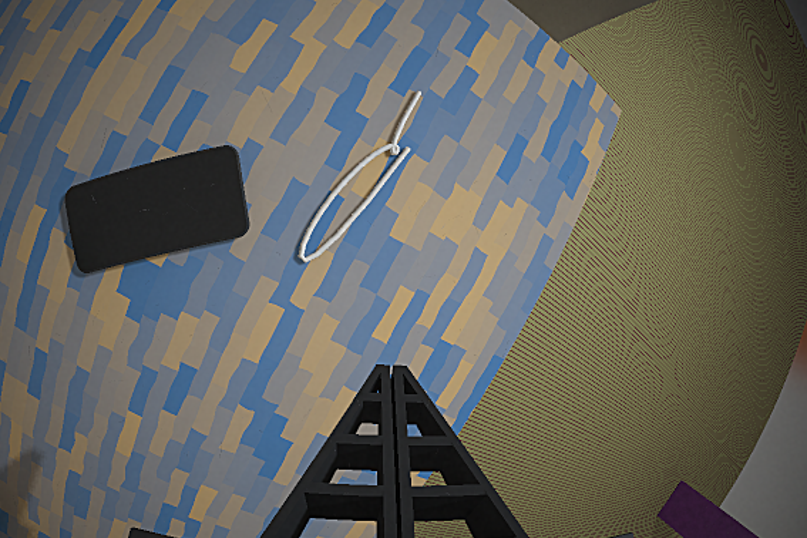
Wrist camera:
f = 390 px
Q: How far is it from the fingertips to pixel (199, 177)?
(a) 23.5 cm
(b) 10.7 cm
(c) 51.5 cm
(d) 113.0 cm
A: a
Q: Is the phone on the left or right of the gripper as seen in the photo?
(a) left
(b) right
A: a
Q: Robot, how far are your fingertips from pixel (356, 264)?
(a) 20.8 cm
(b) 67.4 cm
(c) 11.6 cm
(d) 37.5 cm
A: a
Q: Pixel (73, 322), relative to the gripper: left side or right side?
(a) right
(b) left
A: b
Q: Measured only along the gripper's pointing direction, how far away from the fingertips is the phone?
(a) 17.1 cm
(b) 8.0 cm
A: a
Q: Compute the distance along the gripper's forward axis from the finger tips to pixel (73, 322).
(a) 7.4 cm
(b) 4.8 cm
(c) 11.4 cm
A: c
